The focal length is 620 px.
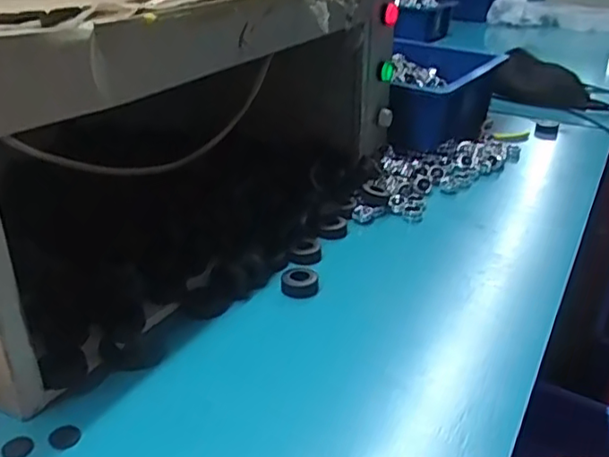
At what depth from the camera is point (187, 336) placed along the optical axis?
0.575 meters

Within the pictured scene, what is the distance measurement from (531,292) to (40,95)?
0.501 meters

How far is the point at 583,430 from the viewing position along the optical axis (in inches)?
29.67

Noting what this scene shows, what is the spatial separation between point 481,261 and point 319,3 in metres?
0.398

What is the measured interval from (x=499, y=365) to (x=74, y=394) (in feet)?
1.140

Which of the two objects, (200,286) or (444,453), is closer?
(444,453)

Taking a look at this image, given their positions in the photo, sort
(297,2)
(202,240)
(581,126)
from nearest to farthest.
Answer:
(202,240), (297,2), (581,126)

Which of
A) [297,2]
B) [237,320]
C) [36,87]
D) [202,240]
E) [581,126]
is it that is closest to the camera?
[36,87]

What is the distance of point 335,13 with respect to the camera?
0.857m

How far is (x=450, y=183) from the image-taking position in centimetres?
91.7

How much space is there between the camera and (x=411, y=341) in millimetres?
567

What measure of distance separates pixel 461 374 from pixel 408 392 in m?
0.046

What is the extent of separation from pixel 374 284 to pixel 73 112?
350 millimetres

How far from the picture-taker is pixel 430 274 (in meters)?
0.668

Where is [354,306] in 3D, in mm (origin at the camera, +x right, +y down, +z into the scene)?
(51, 80, 637)

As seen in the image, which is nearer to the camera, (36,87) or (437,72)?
(36,87)

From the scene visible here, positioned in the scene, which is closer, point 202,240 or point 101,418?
point 101,418

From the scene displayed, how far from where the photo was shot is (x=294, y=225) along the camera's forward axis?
0.738 meters

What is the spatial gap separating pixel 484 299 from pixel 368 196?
25.6 centimetres

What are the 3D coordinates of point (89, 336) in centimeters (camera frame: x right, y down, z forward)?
(-19.2, 9.6, 55.2)

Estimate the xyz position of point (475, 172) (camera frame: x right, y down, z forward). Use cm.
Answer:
(26.6, -8.7, 96.8)

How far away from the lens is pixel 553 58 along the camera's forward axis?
6.614ft

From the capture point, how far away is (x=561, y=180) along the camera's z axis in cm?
99.0
